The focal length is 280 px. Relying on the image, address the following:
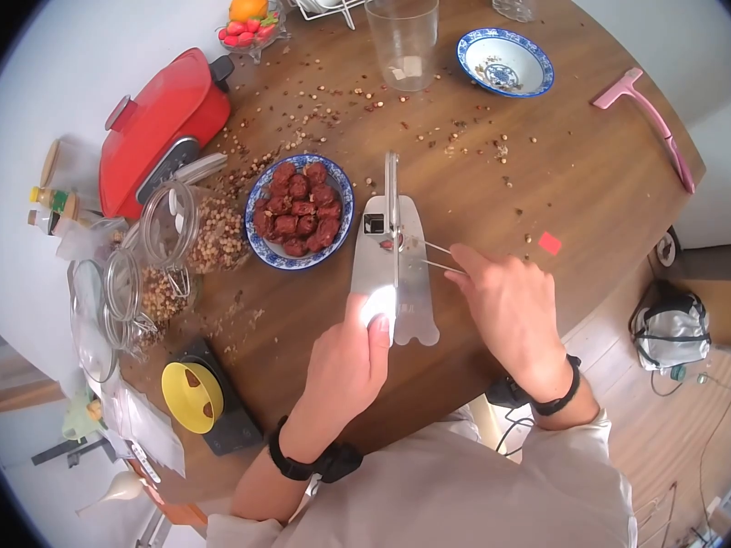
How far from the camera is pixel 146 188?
1.160 feet

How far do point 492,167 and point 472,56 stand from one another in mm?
199

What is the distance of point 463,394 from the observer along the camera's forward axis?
1.092 ft

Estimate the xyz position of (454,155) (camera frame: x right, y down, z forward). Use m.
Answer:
(0.115, -0.157, 0.333)

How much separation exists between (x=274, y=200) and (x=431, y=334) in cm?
25.0

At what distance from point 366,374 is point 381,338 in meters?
0.034

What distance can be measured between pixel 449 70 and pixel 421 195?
21.7 cm

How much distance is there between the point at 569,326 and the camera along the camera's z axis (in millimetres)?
303

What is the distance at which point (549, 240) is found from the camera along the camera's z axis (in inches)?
12.11

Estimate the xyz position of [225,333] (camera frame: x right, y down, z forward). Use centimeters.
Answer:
(-22.1, 9.2, 39.5)

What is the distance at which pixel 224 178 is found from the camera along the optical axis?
15.71 inches

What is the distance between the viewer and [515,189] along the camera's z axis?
12.46 inches

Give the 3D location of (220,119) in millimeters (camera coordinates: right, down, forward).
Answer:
(-247, -257, 372)

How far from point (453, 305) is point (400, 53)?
1.241 feet

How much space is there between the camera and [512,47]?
29.0 cm

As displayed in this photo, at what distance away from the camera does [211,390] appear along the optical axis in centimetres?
33.0

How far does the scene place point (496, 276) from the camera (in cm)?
20.6
